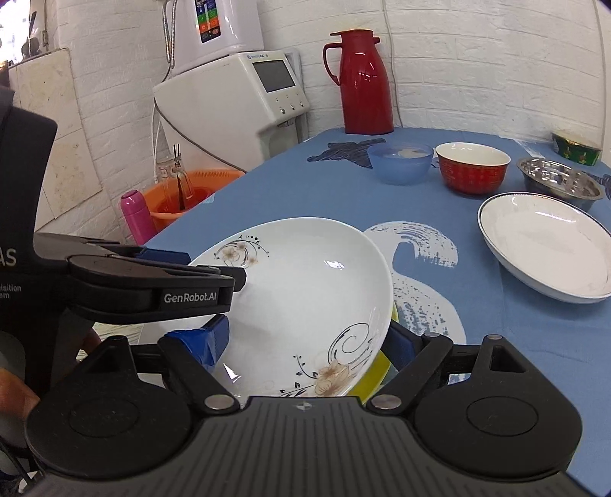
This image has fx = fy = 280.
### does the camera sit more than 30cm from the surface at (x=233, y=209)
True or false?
True

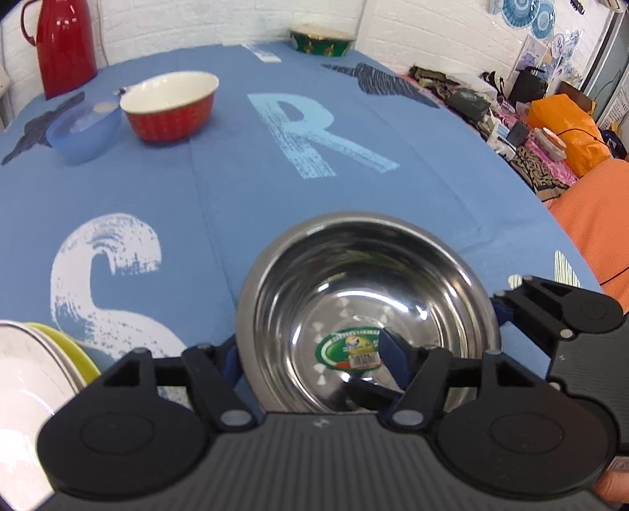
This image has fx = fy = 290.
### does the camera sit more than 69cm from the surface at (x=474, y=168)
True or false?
False

